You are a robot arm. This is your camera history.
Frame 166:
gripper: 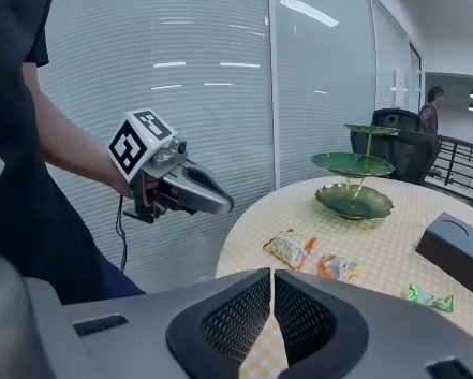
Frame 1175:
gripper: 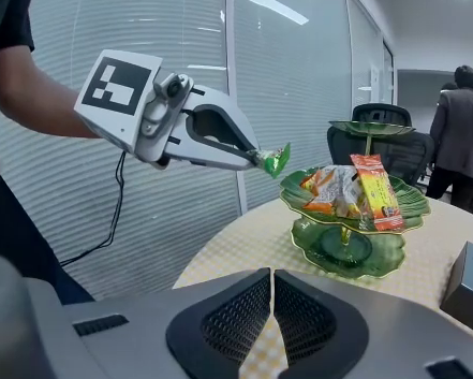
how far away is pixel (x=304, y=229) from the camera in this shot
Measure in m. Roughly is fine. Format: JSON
{"value_m": 0.35}
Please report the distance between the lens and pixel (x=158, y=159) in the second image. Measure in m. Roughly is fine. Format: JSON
{"value_m": 0.17}
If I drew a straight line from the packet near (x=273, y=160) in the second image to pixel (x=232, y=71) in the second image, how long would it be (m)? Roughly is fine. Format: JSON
{"value_m": 0.62}
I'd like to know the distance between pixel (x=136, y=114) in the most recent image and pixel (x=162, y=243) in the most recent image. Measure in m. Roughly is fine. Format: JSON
{"value_m": 0.61}
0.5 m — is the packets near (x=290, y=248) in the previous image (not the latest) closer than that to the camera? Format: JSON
{"value": true}
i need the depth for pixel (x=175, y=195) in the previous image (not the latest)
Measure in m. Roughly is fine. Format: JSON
{"value_m": 0.23}
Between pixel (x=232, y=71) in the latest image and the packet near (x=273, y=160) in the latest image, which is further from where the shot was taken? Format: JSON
{"value": "pixel (x=232, y=71) in the latest image"}
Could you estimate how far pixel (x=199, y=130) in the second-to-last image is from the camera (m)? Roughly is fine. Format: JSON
{"value_m": 0.70}
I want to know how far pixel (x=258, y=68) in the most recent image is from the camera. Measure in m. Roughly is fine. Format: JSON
{"value_m": 0.61}
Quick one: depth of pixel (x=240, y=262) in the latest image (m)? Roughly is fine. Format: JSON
{"value_m": 0.34}
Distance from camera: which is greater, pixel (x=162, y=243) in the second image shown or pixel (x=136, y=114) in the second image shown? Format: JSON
{"value": "pixel (x=162, y=243) in the second image shown"}
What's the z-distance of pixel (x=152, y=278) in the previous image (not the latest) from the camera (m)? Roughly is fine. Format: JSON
{"value_m": 0.84}
